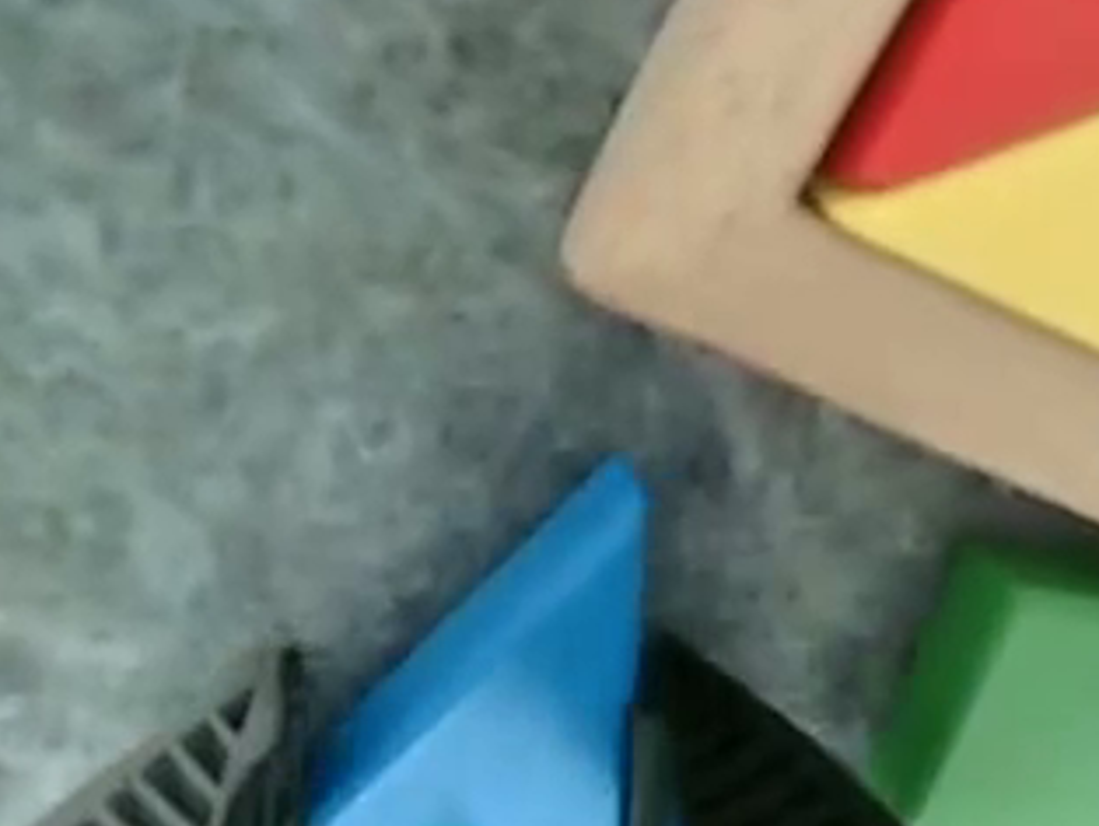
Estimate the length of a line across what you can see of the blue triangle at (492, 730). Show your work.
True size ≈ 2.2 cm
Edge pixels: (339, 723), (629, 737)
Apparent size = sqrt((629 - 339)^2 + (737 - 723)^2) = 290 px
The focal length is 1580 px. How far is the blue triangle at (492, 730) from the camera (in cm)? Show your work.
Depth = focal length * true size / apparent size = 1580 * 2.2 / 290 = 12.0 cm
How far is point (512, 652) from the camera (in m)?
0.11
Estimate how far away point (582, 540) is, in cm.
10.5
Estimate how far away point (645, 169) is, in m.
0.09
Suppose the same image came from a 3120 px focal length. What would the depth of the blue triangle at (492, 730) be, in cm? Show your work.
Depth = focal length * true size / apparent size = 3120 * 2.2 / 290 = 23.7 cm
